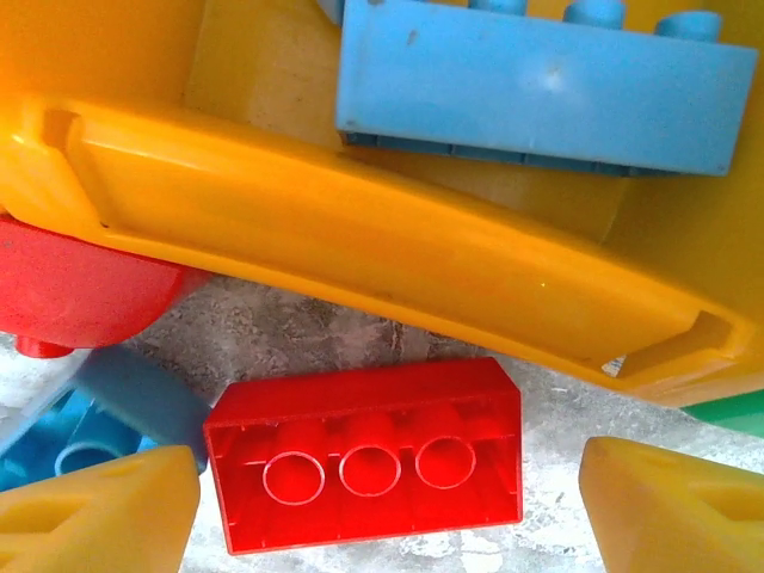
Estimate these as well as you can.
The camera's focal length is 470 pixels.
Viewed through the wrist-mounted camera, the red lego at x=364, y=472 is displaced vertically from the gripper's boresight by 0.6 centimetres down.
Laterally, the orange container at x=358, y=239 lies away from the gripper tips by 0.5 centimetres left.
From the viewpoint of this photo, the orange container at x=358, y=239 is 6.6 centimetres away.
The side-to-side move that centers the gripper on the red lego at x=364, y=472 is 0.5 centimetres left.
